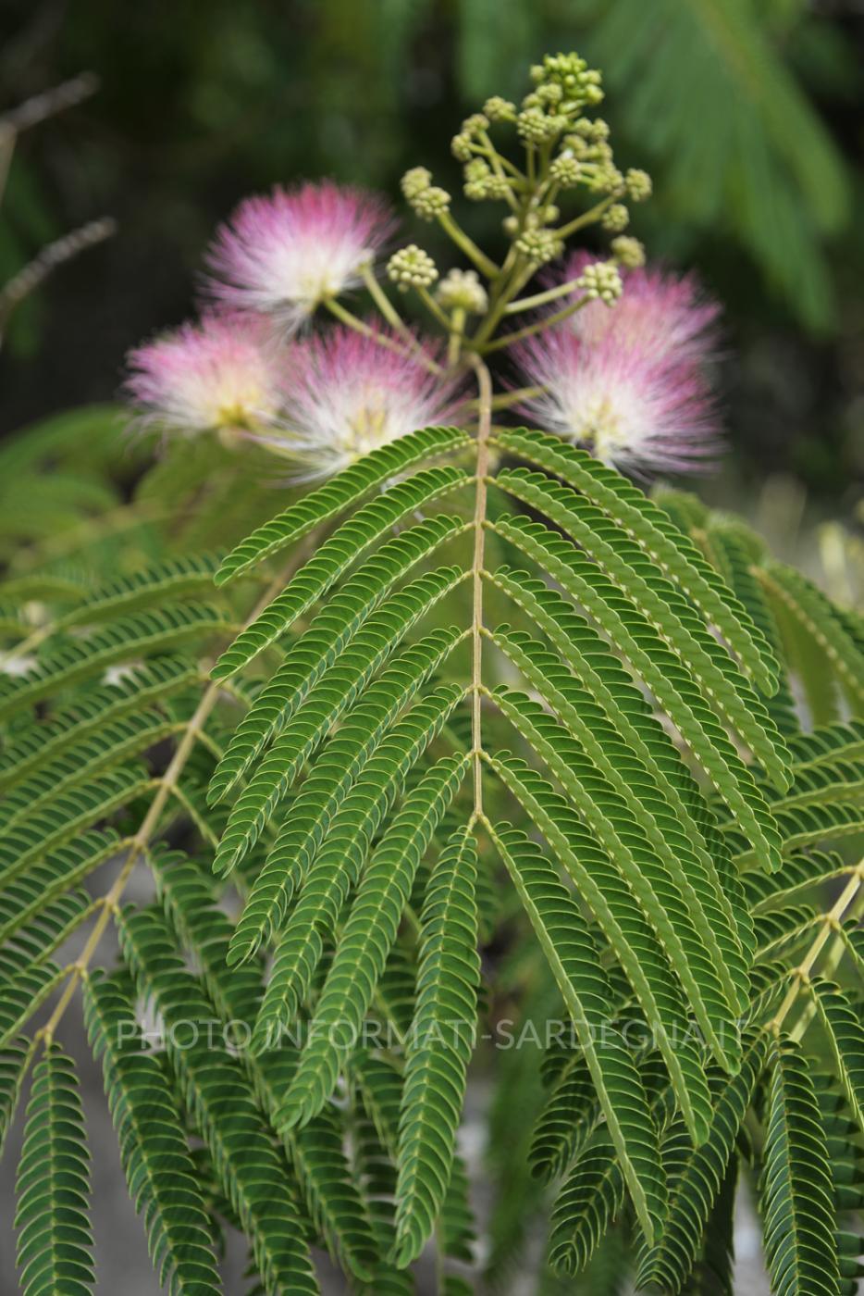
estimated 3D distance, the pink powderpuff flower located at (630, 375) to the unopened bud cluster located at (533, 188) = 5cm
Distance (pixel (163, 641), the flower cluster located at (388, 360)) = 9cm
nearest to cam (pixel (447, 995)|the pink powderpuff flower located at (630, 375)) = pixel (447, 995)
sensor-to-pixel (191, 764) distance = 41cm
